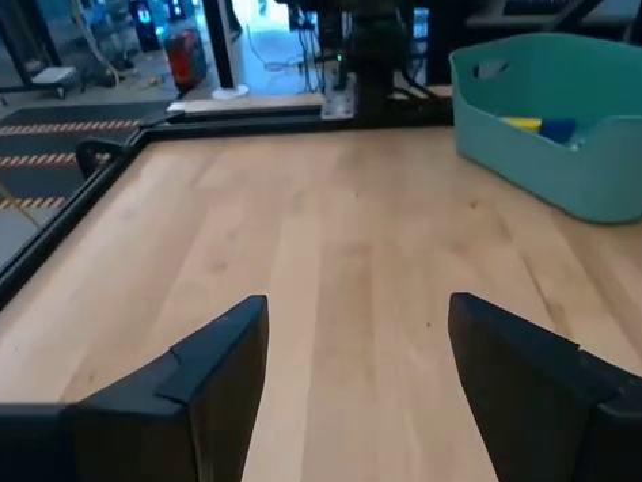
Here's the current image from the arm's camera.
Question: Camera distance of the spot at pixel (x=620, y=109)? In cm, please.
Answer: roughly 52.5 cm

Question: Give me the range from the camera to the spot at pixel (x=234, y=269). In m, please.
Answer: roughly 0.432 m

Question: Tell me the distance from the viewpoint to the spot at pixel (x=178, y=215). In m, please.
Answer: roughly 0.521 m

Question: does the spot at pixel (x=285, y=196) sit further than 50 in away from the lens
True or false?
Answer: false

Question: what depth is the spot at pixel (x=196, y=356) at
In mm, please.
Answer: roughly 74 mm

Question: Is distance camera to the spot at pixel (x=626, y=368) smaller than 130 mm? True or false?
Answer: false

